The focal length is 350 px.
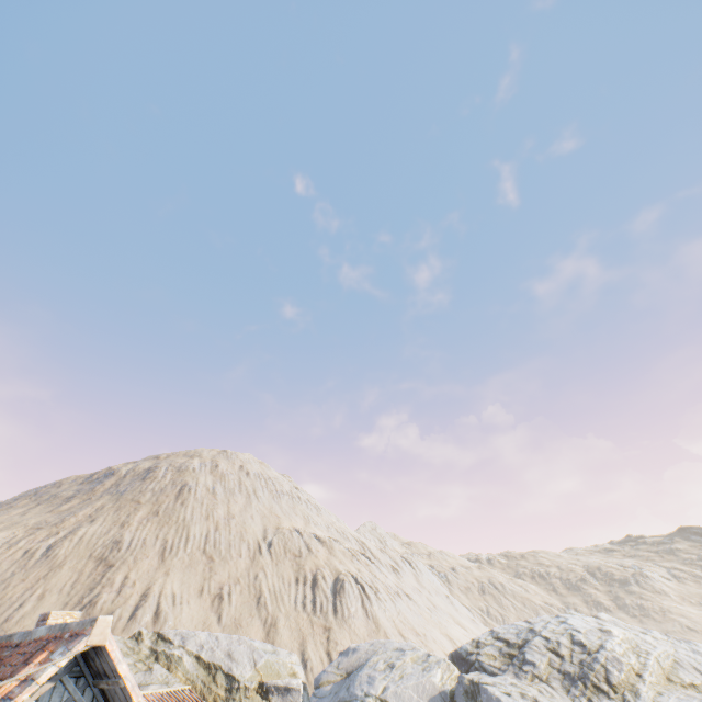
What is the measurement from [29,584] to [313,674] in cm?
3629

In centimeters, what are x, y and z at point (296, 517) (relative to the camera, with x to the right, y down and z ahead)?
(-1174, 3592, 7588)

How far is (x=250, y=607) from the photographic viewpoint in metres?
44.1

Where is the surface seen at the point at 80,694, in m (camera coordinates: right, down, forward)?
(-3.98, 5.06, 5.16)

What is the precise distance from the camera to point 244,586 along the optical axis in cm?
4778

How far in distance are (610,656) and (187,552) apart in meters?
52.0

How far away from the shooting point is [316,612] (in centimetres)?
4416

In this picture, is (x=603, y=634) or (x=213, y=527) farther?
(x=213, y=527)

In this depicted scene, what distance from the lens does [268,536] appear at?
6178 centimetres

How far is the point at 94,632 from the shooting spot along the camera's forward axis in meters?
4.94

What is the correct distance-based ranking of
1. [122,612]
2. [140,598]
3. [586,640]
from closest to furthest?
[586,640] < [122,612] < [140,598]

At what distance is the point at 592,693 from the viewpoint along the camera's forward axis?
18734 mm

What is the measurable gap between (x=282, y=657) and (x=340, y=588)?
25.1 m

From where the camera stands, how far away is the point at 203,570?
49281mm

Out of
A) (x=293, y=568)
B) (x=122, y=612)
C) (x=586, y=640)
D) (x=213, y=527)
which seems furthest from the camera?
(x=213, y=527)

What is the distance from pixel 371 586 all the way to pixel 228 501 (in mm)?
33085

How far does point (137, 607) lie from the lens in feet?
131

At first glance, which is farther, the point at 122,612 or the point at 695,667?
the point at 122,612

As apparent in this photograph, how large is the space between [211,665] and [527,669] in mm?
19565

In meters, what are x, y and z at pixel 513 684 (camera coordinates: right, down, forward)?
(8.77, 17.98, 18.89)

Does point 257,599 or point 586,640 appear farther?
point 257,599

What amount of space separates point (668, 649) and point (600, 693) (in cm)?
893

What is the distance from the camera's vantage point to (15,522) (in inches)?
2343
